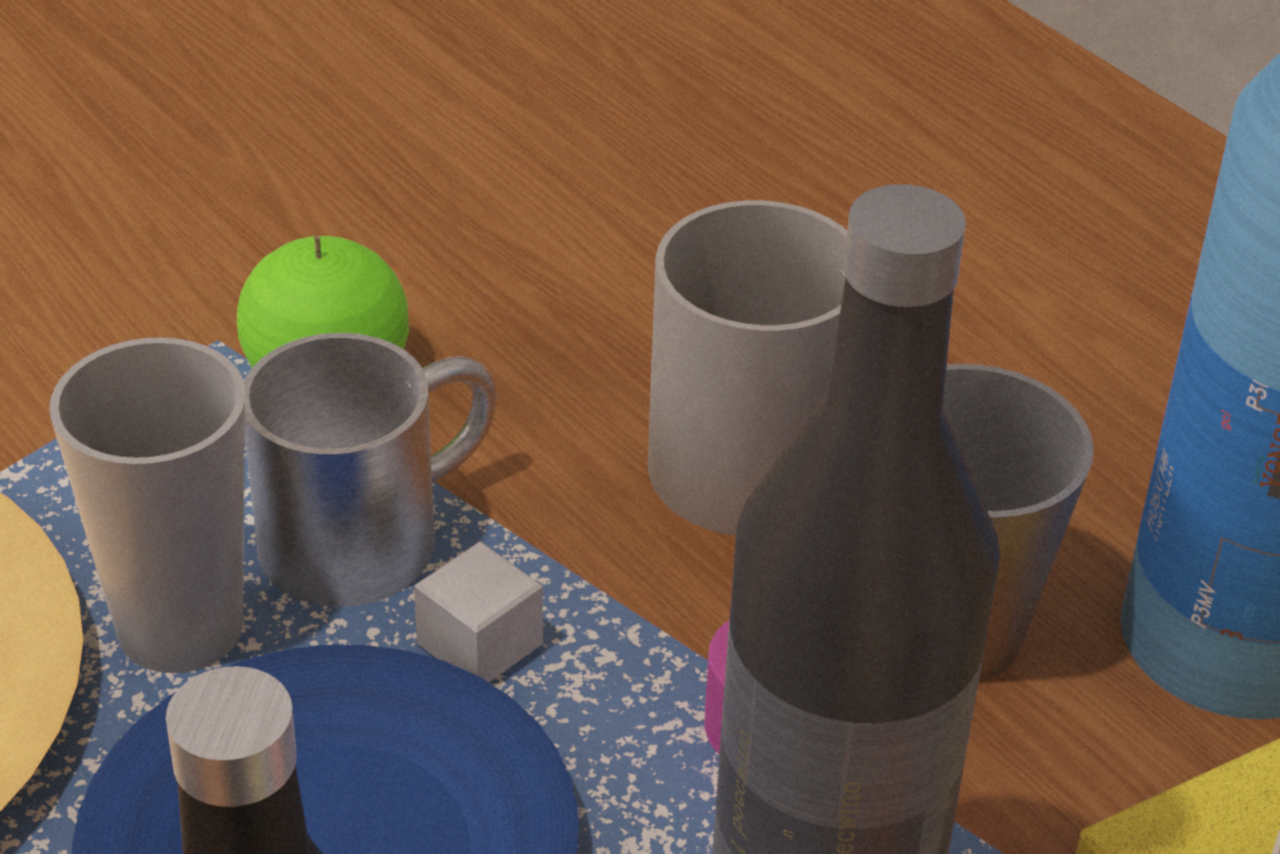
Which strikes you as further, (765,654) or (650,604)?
(650,604)

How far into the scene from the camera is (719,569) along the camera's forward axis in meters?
0.955

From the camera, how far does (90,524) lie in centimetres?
85.9

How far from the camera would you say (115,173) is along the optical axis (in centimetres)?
114.2

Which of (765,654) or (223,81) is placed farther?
(223,81)

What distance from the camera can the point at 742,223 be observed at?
0.964m

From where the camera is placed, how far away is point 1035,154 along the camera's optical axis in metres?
1.174

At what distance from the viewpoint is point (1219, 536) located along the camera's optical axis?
2.805 ft

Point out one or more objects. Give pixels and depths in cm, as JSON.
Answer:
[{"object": "block", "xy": [479, 613], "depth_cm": 88.7}]

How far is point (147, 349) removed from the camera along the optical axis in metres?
0.872

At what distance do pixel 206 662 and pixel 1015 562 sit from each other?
0.301 m

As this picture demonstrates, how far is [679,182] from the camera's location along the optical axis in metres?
1.149

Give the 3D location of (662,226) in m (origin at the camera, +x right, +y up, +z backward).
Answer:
(0.010, 0.092, -1.123)

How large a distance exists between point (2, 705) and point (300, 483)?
0.435 ft

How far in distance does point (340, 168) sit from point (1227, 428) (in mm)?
485

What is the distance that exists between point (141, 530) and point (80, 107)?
1.305 ft

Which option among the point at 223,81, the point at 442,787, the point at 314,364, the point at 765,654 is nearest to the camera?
the point at 765,654

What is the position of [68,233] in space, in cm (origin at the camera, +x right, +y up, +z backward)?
(-26.0, 8.8, -110.7)
